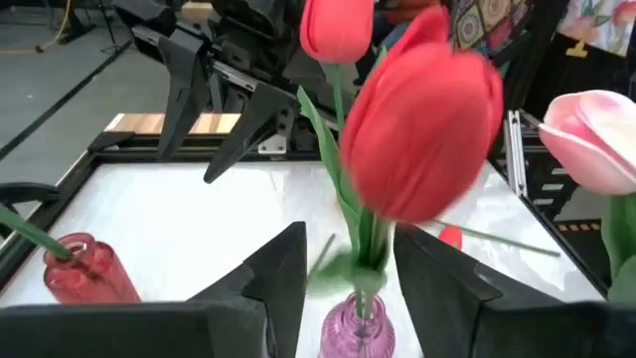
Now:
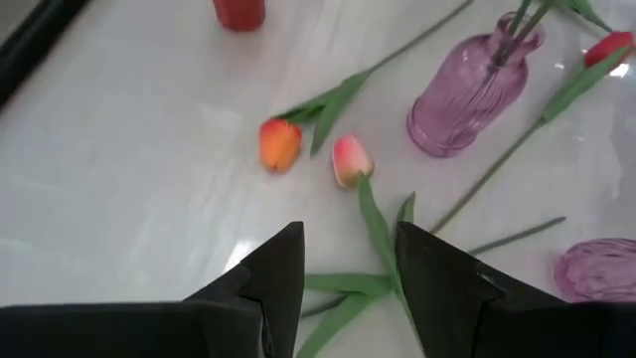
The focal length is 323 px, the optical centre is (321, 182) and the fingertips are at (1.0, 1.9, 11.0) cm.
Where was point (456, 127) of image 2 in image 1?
out of view
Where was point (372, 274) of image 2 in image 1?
out of view
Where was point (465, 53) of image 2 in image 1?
[334, 326]
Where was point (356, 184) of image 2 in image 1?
out of view
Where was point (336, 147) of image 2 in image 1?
out of view
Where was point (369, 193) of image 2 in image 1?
out of view
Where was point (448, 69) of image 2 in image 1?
[327, 343]
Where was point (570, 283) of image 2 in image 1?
out of view
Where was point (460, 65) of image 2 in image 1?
[335, 338]
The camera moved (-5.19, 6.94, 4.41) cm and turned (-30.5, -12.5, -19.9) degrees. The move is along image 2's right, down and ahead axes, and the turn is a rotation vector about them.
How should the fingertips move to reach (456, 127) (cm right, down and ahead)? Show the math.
Same point in image 1: out of view, so can't triangulate
Depth ≈ 26.1 cm
Right of the camera = (x - centre x) × depth / focal length = (456 - 321) × 26.1 / 323 = 10.9 cm
Down from the camera = (y - centre y) × depth / focal length = (127 - 182) × 26.1 / 323 = -4.4 cm
Offset = (right, down, depth) - fingertips = (10.9, -4.4, 26.1) - (1.0, 1.9, 11.0) = (9.9, -6.3, 15.1) cm
Between the fingers? no
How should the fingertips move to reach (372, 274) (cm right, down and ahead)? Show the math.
Same point in image 1: out of view, so can't triangulate
Depth ≈ 25.9 cm
Right of the camera = (x - centre x) × depth / focal length = (372 - 321) × 25.9 / 323 = 4.1 cm
Down from the camera = (y - centre y) × depth / focal length = (274 - 182) × 25.9 / 323 = 7.4 cm
Offset = (right, down, depth) - fingertips = (4.1, 7.4, 25.9) - (1.0, 1.9, 11.0) = (3.1, 5.5, 14.9) cm
Between the fingers? no
